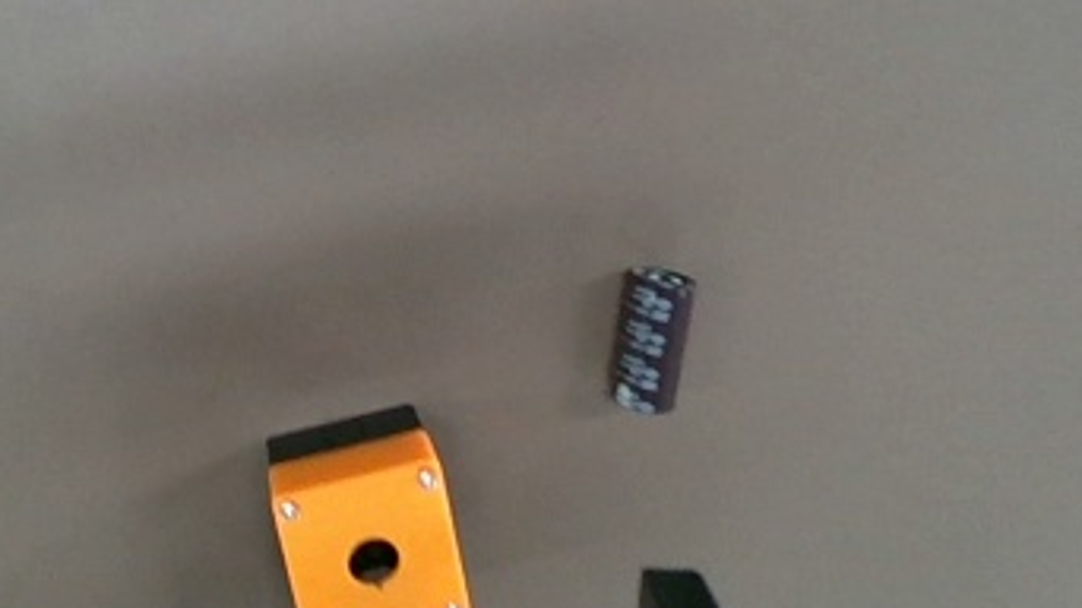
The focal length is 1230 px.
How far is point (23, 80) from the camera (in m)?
0.52
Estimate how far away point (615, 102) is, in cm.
55.6
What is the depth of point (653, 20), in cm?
55.0
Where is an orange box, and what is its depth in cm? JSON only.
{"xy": [359, 482], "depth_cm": 51.1}
